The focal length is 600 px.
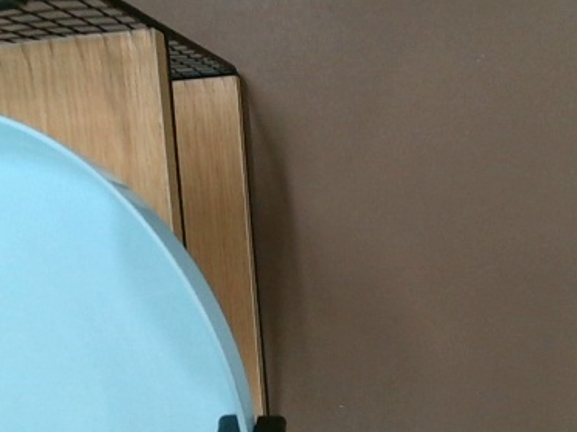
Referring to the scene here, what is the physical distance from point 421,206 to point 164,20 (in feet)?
0.70

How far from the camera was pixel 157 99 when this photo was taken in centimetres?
25.0

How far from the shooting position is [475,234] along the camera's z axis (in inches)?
15.58

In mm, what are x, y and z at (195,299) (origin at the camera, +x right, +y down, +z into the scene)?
(-25, 22, 160)

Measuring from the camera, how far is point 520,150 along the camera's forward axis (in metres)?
0.39

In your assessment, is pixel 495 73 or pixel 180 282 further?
pixel 495 73

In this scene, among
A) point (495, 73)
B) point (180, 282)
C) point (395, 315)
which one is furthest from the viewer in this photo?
point (395, 315)

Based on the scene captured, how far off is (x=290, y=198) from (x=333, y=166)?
3.7 cm

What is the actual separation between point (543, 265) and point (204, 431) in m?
0.29

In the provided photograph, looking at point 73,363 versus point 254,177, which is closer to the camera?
point 73,363

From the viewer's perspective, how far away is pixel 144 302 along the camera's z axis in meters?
0.18

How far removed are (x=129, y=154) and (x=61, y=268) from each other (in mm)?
83

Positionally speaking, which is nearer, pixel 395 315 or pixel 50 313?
pixel 50 313

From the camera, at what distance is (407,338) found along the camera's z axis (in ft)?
1.34

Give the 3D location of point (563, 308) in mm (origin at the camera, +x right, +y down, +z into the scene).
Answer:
(181, 61, 390)

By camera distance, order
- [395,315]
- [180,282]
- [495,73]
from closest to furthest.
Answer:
1. [180,282]
2. [495,73]
3. [395,315]

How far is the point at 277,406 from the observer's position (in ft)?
1.41

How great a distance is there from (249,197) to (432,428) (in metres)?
0.20

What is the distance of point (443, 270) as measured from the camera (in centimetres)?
40.0

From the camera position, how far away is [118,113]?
253mm

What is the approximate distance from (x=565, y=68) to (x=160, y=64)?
261 mm

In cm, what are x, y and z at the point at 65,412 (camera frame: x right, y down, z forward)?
(-7.2, 6.4, 19.2)

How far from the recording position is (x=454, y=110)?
1.275 feet
